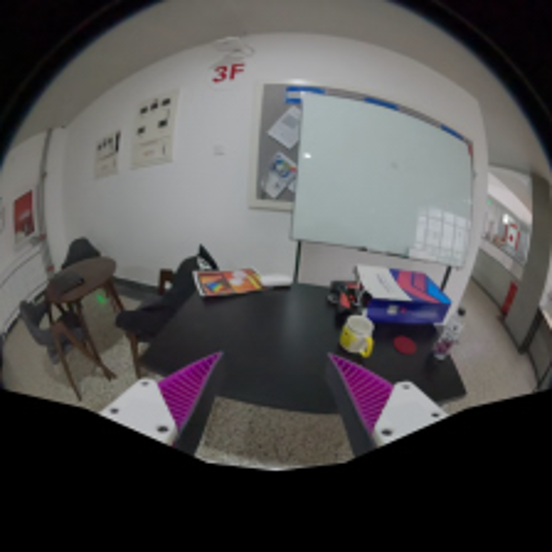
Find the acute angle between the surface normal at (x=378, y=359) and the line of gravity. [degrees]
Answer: 0
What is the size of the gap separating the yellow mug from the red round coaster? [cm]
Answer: 12.9
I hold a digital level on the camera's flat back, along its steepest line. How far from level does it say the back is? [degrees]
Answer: 63
